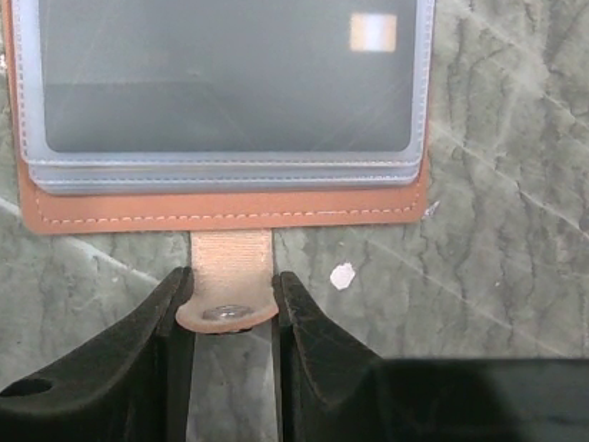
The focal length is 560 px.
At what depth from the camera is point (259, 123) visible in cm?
13.2

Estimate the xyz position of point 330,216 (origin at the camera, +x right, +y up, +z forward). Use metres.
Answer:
(0.009, 0.001, 0.149)

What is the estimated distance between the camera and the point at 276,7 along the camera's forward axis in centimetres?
12.7

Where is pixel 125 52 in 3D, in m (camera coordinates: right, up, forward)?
(-0.038, 0.038, 0.124)

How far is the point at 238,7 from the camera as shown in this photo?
0.125 m

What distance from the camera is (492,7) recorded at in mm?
146

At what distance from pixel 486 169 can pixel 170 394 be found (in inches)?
4.04

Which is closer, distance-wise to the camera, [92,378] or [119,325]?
[92,378]

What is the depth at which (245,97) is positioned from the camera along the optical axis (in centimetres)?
13.0

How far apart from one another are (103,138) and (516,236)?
0.377 feet

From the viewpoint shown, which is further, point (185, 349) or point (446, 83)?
point (446, 83)

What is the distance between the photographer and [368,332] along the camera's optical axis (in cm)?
16.3

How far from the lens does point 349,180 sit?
0.140 metres

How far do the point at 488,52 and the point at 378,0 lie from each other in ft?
0.119

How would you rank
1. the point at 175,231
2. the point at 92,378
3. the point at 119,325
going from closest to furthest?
the point at 92,378 < the point at 119,325 < the point at 175,231

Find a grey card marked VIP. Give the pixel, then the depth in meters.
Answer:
[218, 29], 0.125 meters

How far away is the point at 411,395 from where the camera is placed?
3.4 centimetres

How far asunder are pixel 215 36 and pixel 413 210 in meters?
0.070
